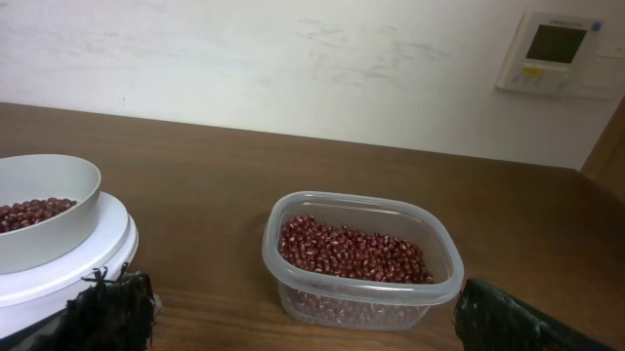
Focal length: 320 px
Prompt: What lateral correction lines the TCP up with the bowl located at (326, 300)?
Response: It comes to 12 mm to the right.

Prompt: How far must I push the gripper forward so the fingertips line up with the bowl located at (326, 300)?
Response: Approximately 109 mm.

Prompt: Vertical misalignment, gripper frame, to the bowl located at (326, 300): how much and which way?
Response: That's 117 mm down, gripper frame.

